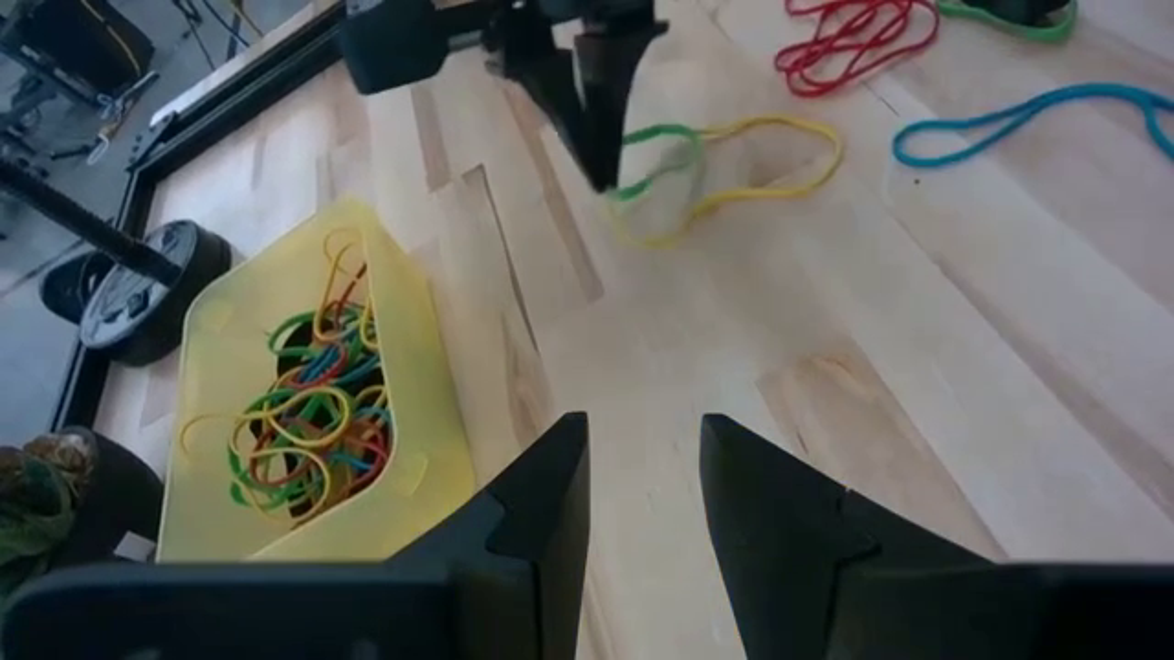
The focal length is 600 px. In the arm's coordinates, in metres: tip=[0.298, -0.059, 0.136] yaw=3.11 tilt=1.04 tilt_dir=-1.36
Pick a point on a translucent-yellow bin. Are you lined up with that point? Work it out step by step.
Translucent-yellow bin: at (213, 530)
Where the gripper would land if it went straight down: (770, 598)
Offset right in the picture ≈ -0.237 m
Offset up in the picture ≈ 0.042 m
Picture right, in the arm's axes = (cos(yaw), sin(yaw)) = (cos(3.11), sin(3.11)) = (-1.000, 0.032)
Picture up, in the arm's axes = (-sin(yaw), cos(yaw)) = (-0.032, -1.000)
Move = offset right × picture right + offset up × picture up = -0.237 × (-1.000, 0.032) + 0.042 × (-0.032, -1.000) = (0.236, -0.050) m
Goal = tip + move = (0.298, -0.059) + (0.236, -0.050) = (0.534, -0.109) m
Distance to move = √(0.236² + (-0.050)²) = 0.241 m
Lined up (within 0.02 m)? 0.241 ≥ 0.02, so no
